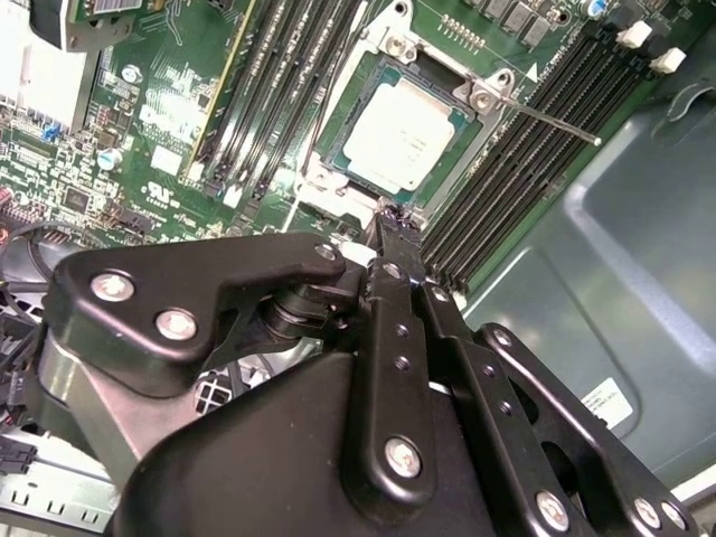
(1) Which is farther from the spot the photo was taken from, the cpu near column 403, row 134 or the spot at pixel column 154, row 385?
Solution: the cpu near column 403, row 134
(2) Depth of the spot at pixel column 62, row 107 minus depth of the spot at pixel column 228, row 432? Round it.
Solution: 6 inches
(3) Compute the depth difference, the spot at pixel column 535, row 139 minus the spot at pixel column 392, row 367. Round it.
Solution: 5 inches
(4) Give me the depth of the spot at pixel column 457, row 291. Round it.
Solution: 10 inches
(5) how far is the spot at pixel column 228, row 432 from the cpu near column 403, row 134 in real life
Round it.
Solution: 7 inches
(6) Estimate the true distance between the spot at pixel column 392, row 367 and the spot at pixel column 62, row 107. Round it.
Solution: 8 inches
